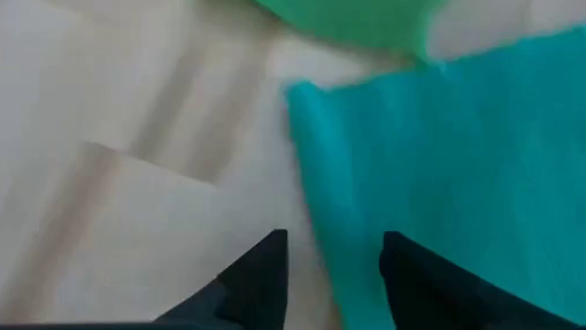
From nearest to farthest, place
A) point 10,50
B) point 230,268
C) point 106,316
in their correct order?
1. point 230,268
2. point 106,316
3. point 10,50

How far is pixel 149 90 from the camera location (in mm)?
123

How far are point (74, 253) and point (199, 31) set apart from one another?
3.19 inches

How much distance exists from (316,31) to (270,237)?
0.251 ft

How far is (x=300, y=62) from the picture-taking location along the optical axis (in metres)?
0.131

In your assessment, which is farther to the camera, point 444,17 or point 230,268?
point 444,17

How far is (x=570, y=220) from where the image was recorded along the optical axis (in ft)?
0.375

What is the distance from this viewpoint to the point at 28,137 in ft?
0.379

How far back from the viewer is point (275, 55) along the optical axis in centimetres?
13.1

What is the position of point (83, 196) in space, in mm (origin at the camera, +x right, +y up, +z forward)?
(-62, -9, 111)

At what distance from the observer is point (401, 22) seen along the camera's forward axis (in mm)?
138

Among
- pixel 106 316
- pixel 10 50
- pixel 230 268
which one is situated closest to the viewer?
pixel 230 268

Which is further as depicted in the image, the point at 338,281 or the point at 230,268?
the point at 338,281

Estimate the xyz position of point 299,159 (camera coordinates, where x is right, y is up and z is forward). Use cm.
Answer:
(0.2, 0.2, 12.0)

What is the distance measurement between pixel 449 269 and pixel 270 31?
0.321 ft

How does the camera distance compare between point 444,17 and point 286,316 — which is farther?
point 444,17

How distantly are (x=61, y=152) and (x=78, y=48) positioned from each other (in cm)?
3.6

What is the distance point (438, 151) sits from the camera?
0.392 feet

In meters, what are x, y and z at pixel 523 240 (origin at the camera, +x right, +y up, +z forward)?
(0.072, -0.024, 0.112)

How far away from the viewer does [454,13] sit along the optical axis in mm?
142

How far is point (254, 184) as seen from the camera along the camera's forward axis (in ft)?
0.382

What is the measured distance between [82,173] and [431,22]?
0.131m

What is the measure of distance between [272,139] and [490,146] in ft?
0.232
